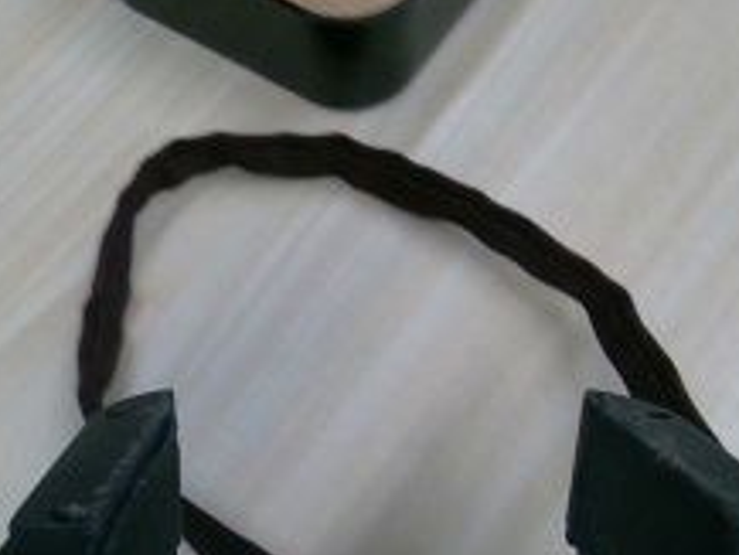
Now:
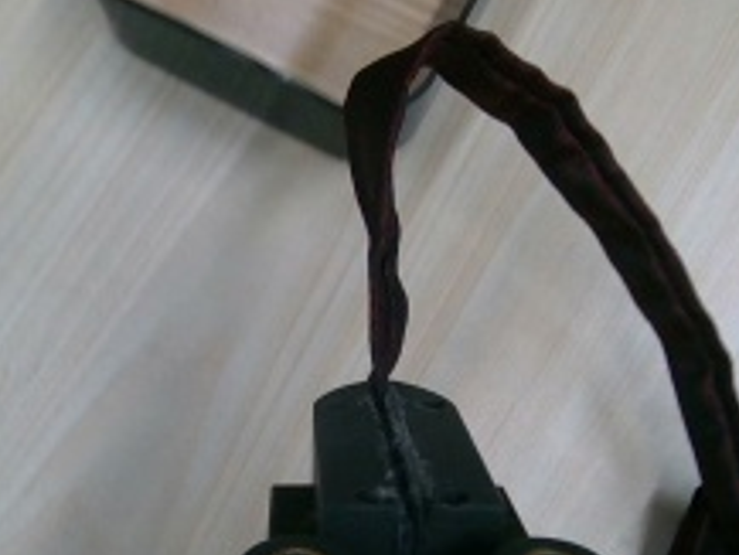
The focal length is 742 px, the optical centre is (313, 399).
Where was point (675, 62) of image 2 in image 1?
[711, 30]
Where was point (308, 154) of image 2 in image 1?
[292, 102]
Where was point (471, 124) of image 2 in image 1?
[474, 81]
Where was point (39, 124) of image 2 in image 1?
[25, 65]
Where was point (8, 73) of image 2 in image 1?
[6, 20]
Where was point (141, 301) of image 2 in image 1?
[92, 233]
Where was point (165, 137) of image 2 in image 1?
[147, 81]
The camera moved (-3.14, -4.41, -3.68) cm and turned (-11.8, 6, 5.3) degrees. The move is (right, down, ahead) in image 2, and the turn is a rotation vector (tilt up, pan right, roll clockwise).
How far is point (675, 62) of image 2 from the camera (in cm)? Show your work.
In image 1: (711, 30)
Lens distortion: small
With the camera's turn undone = (711, 30) rotated by (11.8, -6, -5.3) degrees = (618, -197)
Parallax in y = -197 - 62 = -259 px
Pixels from centre = -197 - 399 = -596 px
Depth = (focal length · move down - pixels from centre · move ahead) / parallax = (742 · (-4.41) - (-596) · (-3.68)) / (-259) = (-3272.22 - 2193.28) / (-259) = -5465.5 / (-259) = 21.1 cm
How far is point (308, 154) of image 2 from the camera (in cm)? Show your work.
In image 1: (292, 102)
Lens distortion: small
With the camera's turn undone = (292, 102) rotated by (11.8, -6, -5.3) degrees = (168, -91)
Parallax in y = -91 - 154 = -245 px
Pixels from centre = -91 - 399 = -490 px
Depth = (focal length · move down - pixels from centre · move ahead) / parallax = (742 · (-4.41) - (-490) · (-3.68)) / (-245) = (-3272.22 - 1803.2) / (-245) = -5075.42 / (-245) = 20.7 cm
